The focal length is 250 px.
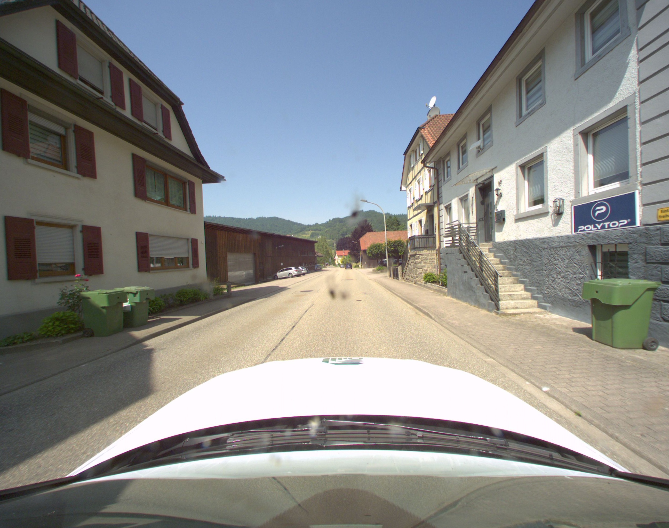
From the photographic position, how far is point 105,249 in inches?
326

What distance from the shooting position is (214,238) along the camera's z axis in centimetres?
2754

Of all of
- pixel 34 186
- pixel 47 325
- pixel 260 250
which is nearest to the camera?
pixel 47 325

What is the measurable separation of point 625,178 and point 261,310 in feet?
31.8

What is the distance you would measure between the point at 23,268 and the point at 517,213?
13131mm

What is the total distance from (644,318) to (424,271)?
10.7 metres

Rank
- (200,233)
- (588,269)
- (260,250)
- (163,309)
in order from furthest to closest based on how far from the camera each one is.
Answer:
(260,250) → (200,233) → (163,309) → (588,269)

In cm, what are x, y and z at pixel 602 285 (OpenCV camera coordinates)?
(422, 37, 401)

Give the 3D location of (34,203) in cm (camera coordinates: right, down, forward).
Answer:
(-784, -151, 644)

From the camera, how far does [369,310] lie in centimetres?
813

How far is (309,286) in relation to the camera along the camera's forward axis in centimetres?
1821

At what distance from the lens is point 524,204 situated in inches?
289

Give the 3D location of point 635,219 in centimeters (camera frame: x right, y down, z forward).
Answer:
(517, -74, 436)

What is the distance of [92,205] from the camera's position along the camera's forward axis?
25.9 feet

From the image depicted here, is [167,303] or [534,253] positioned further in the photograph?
[167,303]

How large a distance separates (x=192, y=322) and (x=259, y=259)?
29.5 metres

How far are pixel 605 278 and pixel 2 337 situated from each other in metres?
12.2

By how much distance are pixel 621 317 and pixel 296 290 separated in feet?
44.1

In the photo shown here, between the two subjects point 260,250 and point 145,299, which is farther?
point 260,250

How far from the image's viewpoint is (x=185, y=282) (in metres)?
12.2

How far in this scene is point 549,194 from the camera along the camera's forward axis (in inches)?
245

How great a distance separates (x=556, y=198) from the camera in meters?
5.95

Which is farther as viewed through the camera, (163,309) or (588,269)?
(163,309)
